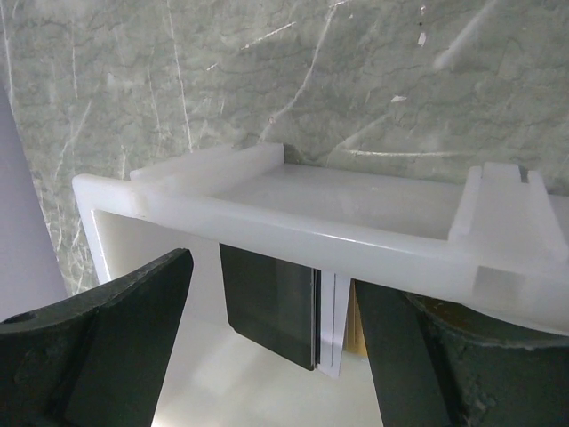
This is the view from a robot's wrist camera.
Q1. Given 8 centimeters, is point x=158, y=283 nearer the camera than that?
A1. no

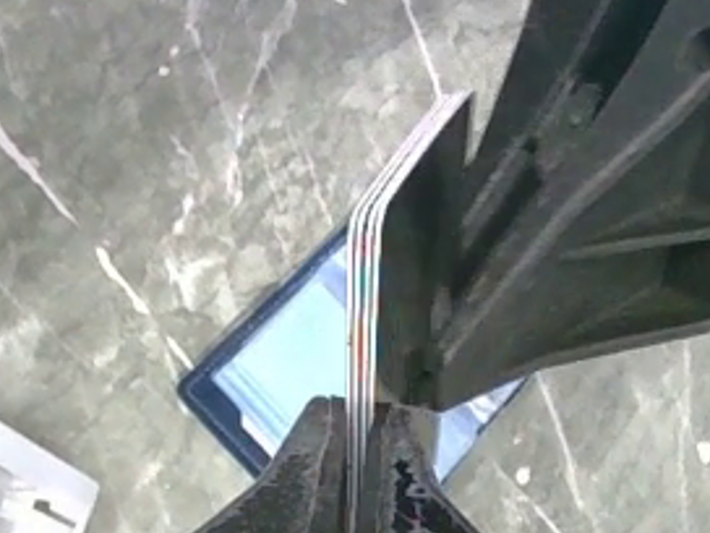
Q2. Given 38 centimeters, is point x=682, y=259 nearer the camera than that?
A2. yes

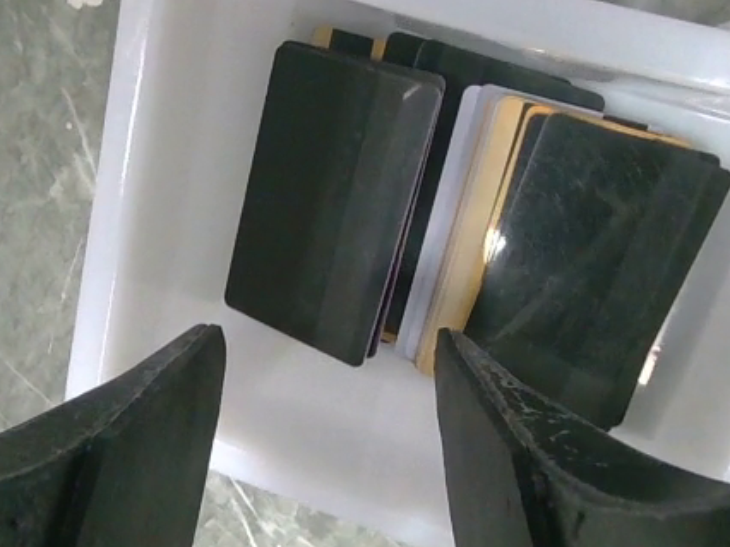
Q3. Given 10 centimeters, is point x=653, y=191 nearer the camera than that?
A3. no

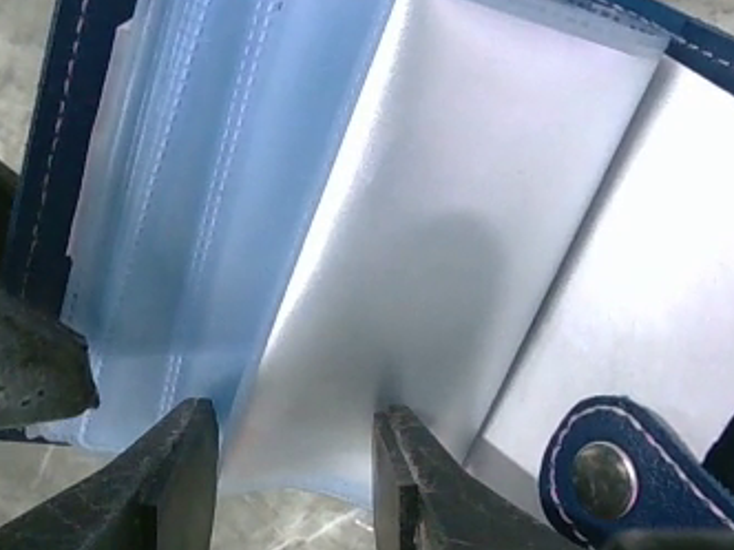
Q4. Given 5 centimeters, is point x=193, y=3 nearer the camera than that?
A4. no

